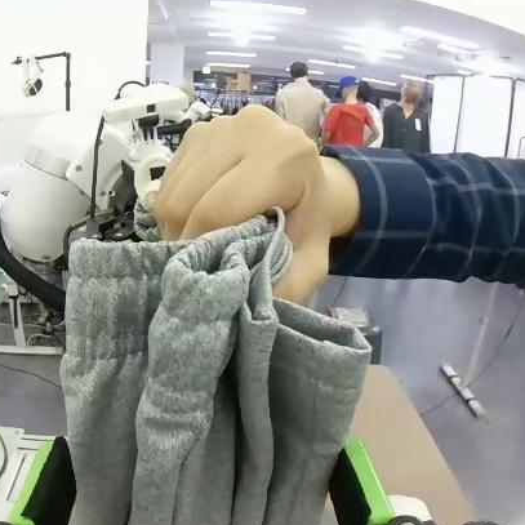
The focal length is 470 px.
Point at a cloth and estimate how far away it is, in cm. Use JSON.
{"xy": [163, 436], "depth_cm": 11.4}
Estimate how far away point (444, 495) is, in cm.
59.7
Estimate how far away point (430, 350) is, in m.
2.694
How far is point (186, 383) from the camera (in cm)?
11.8
